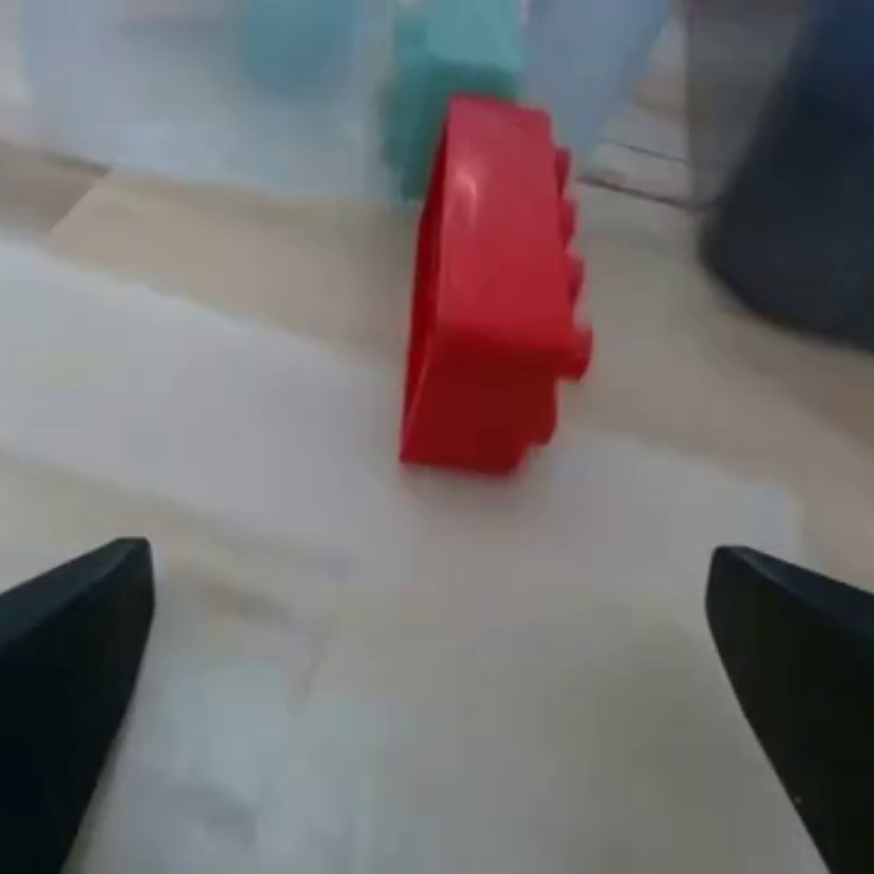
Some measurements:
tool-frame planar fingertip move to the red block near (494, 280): Right by 0.01 meters / up by 0.04 meters.
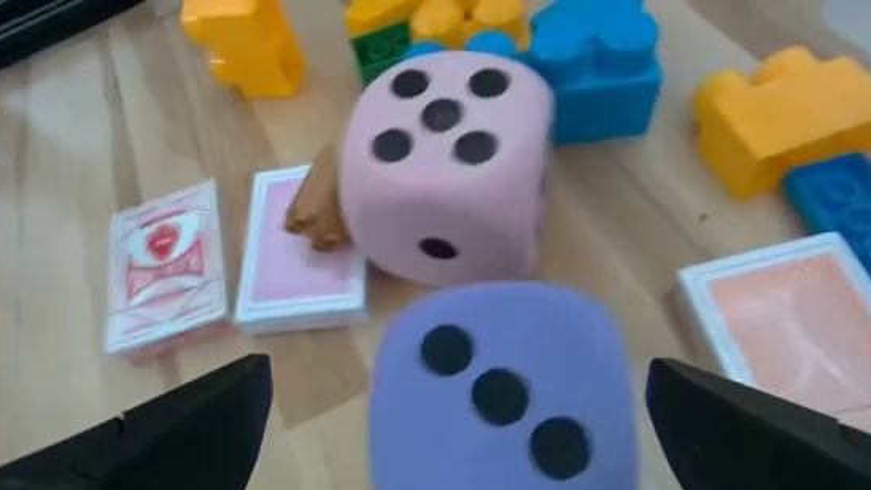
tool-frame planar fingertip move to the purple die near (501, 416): Right by 0.01 meters / down by 0.03 meters.
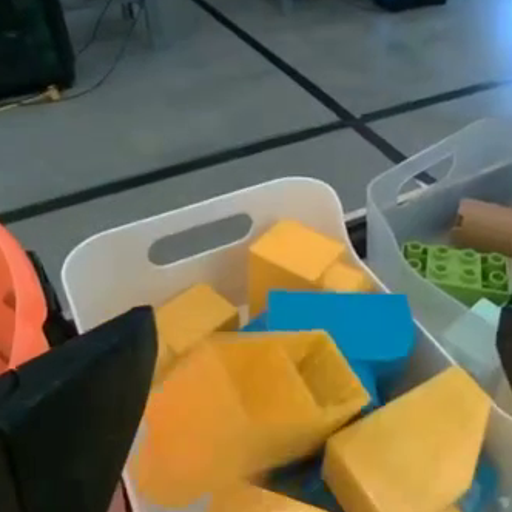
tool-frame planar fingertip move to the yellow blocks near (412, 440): Right by 0.03 meters / down by 0.07 meters.
